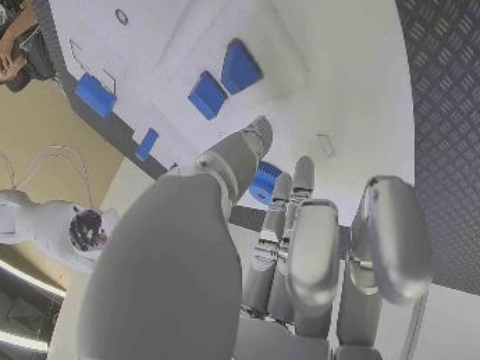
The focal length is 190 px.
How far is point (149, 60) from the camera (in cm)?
13.3
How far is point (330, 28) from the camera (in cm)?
6.3
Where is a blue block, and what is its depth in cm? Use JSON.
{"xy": [241, 71], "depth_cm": 9.2}
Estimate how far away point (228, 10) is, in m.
0.076
